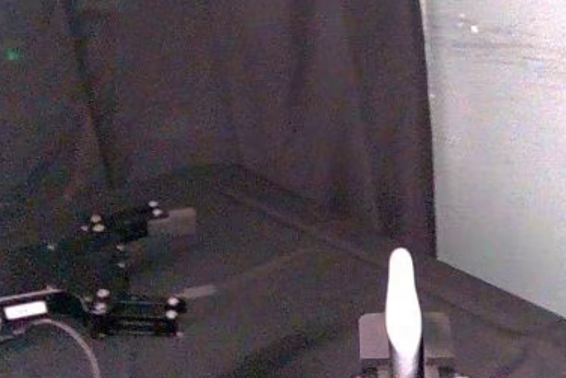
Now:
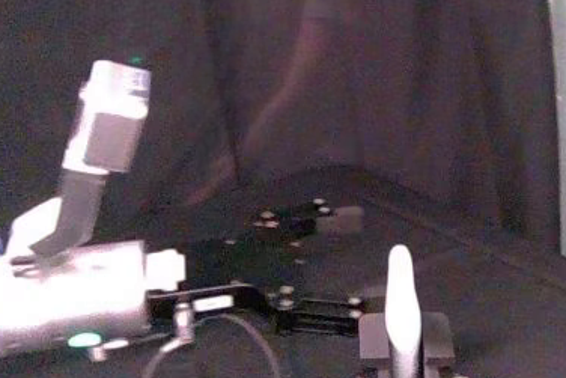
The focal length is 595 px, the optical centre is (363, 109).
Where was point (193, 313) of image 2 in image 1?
[1, 322]
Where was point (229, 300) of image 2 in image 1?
[42, 306]
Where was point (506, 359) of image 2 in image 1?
[343, 354]
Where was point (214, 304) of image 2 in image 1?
[26, 311]
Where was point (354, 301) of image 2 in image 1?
[172, 302]
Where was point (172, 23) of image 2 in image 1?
[31, 20]
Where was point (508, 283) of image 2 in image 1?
[355, 277]
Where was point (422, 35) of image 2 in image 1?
[298, 35]
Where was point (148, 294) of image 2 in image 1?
out of view
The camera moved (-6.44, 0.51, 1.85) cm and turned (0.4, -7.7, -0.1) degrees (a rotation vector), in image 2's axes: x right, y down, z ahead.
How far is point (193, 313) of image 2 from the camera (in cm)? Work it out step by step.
Same point in image 1: (1, 322)
Lens distortion: small
With the camera's turn undone = (1, 322) rotated by (-0.4, 7.7, 0.1) degrees = (102, 312)
Disparity in x = 102 - 193 = -91 px
Pixels from centre = 102 - 363 = -261 px
Depth = (focal length * move right - pixels from centre * move ahead) / disparity = (595 * (-6.44) - (-261) * 1.85) / (-91) = (-3831.8 - (-482.85)) / (-91) = -3348.95 / (-91) = 36.8 cm
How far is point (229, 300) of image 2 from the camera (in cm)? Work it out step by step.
Same point in image 1: (42, 306)
Lens distortion: small
With the camera's turn undone = (42, 306) rotated by (-0.4, 7.7, 0.1) degrees = (138, 298)
Disparity in x = 138 - 229 = -91 px
Pixels from centre = 138 - 363 = -225 px
Depth = (focal length * move right - pixels from centre * move ahead) / disparity = (595 * (-6.44) - (-225) * 1.85) / (-91) = (-3831.8 - (-416.25)) / (-91) = -3415.55 / (-91) = 37.5 cm
